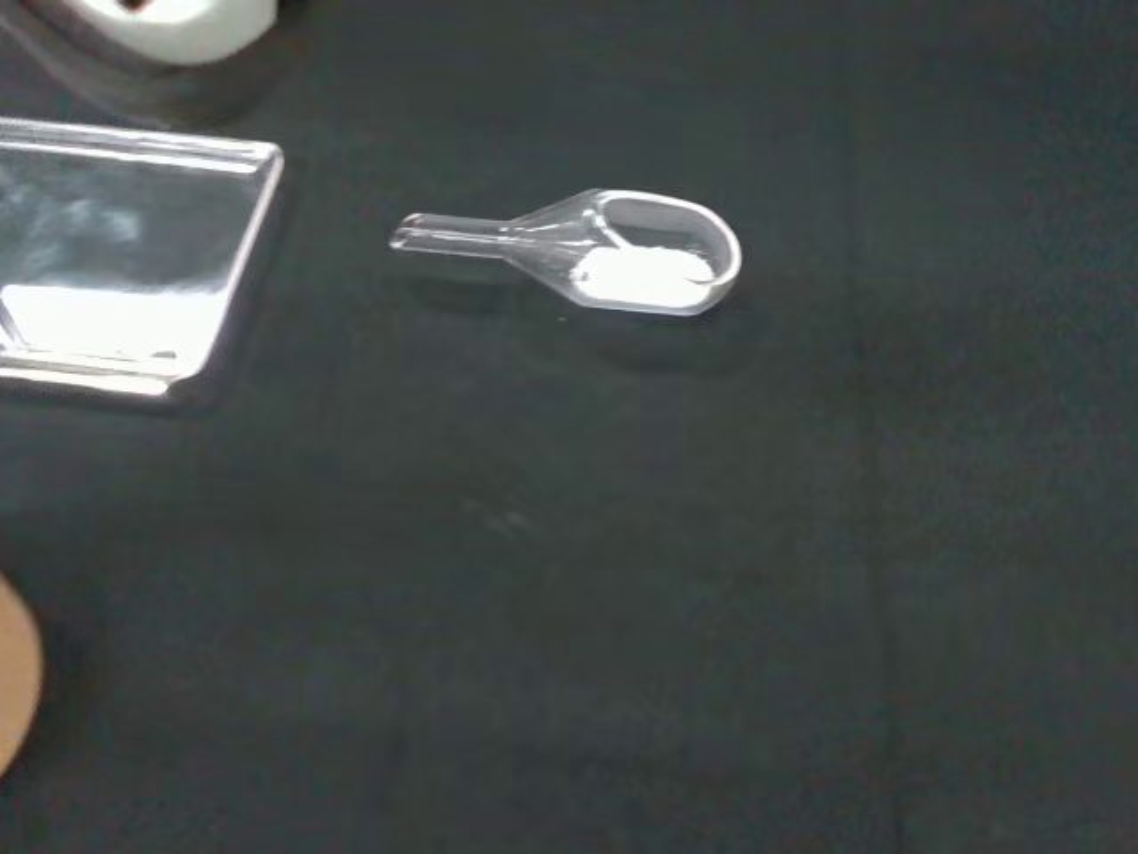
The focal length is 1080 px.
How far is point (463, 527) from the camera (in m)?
0.295
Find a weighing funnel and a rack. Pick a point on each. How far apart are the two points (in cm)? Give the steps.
Weighing funnel: at (623, 265), depth ≈ 33.7 cm
Rack: at (125, 269), depth ≈ 34.5 cm
Gap across the image ≈ 15.6 cm
Depth gap = 34.5 - 33.7 = 0.8 cm
Total distance = sqrt(gap across the image^2 + depth gap^2) = sqrt(15.6^2 + 0.8^2) = 15.6 cm
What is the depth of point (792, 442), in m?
0.310
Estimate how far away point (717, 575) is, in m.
0.287
